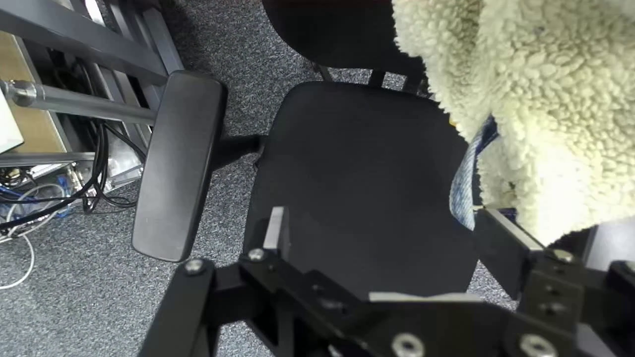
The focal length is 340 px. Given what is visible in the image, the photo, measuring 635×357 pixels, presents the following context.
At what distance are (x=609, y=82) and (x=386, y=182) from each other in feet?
1.704

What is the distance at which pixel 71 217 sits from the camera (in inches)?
48.74

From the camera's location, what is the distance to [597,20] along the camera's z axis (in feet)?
0.429

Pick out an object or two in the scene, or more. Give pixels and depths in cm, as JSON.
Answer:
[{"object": "fleece-lined denim jacket", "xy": [560, 190], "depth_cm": 16.2}]

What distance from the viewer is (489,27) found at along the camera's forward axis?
151 mm

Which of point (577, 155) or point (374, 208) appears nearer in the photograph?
point (577, 155)

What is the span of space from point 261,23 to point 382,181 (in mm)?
754

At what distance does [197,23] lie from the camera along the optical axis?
1135 mm

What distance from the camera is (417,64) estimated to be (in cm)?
52.9

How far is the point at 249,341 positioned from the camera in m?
1.213

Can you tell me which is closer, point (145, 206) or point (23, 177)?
point (145, 206)

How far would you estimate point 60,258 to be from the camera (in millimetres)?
1257

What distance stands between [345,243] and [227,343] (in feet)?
2.664

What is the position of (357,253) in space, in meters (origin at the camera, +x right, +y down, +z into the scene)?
(0.090, 0.149, 0.671)

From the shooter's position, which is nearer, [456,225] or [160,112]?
[160,112]

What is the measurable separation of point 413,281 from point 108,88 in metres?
0.857

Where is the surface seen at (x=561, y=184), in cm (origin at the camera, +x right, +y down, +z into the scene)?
(11.8, 0.3, 16.1)

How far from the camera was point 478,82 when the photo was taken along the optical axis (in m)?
0.171
